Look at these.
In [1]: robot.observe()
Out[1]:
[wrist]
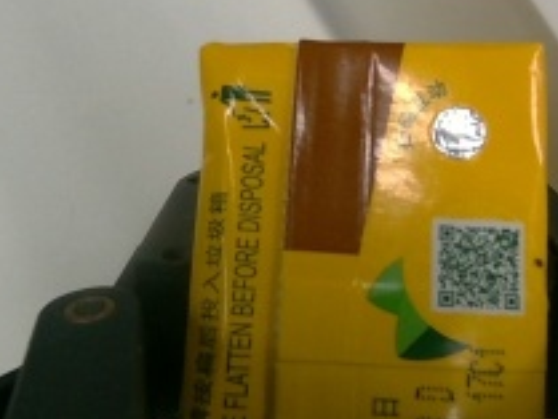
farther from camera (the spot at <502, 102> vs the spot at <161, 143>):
The spot at <161, 143>
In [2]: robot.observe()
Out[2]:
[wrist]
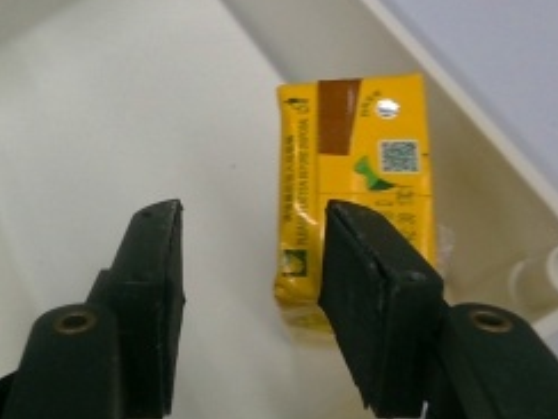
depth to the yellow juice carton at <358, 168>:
134 mm
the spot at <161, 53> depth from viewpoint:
282 mm
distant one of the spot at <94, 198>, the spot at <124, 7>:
The spot at <124, 7>
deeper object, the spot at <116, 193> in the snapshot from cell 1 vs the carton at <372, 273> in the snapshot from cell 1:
The spot at <116, 193> in the snapshot from cell 1
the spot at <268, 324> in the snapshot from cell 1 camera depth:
74 mm
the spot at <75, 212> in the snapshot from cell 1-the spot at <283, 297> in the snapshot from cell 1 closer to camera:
The spot at <283, 297> in the snapshot from cell 1
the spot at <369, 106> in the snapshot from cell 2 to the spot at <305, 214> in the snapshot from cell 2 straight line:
35 mm
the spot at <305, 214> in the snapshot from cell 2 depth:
132 mm
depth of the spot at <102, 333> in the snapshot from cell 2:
66 mm
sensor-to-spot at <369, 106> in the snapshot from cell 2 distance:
139 mm
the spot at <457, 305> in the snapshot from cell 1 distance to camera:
71 mm
